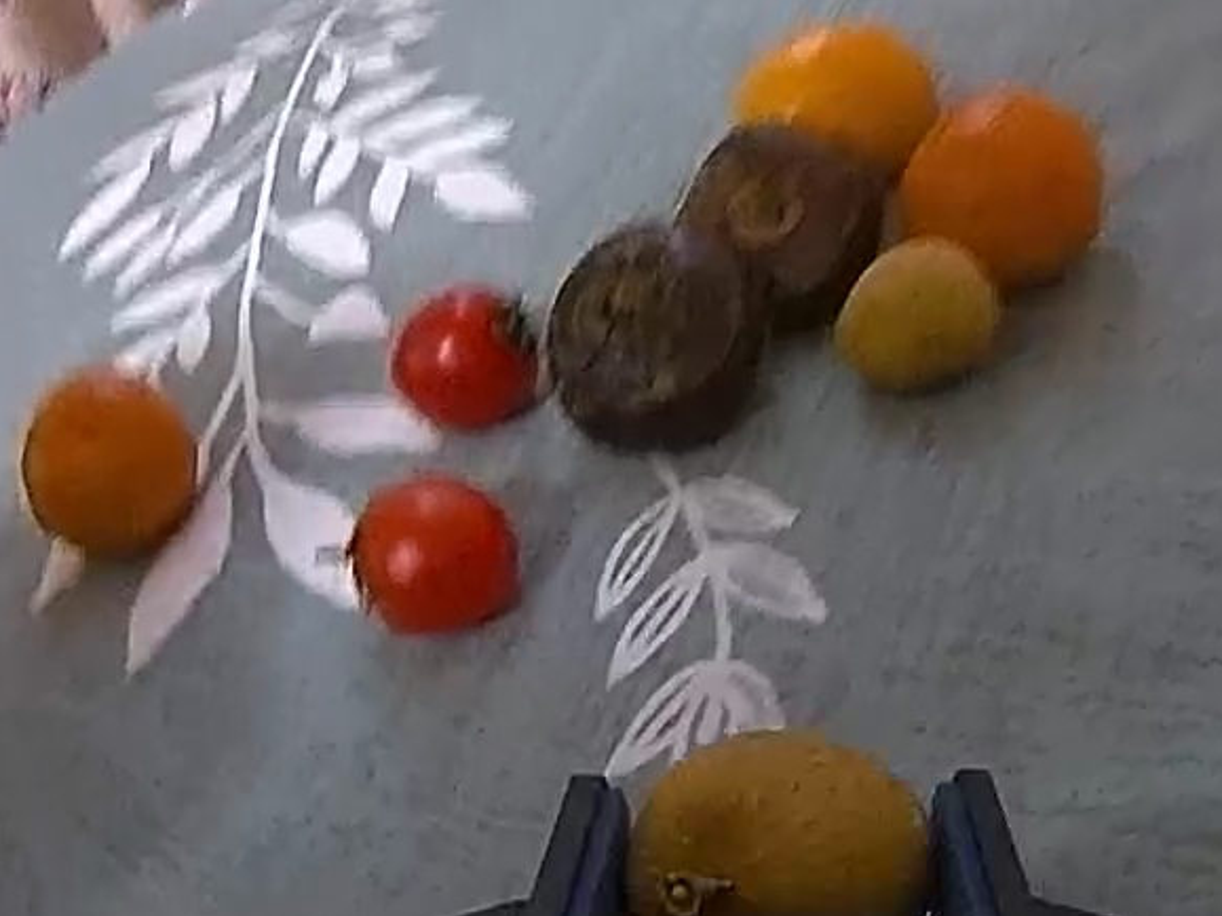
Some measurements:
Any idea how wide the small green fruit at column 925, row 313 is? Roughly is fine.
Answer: Roughly 3 cm.
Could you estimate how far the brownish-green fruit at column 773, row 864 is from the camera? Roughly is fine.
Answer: 11 cm.
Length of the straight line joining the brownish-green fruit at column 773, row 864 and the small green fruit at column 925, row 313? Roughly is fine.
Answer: Best guess: 13 cm.
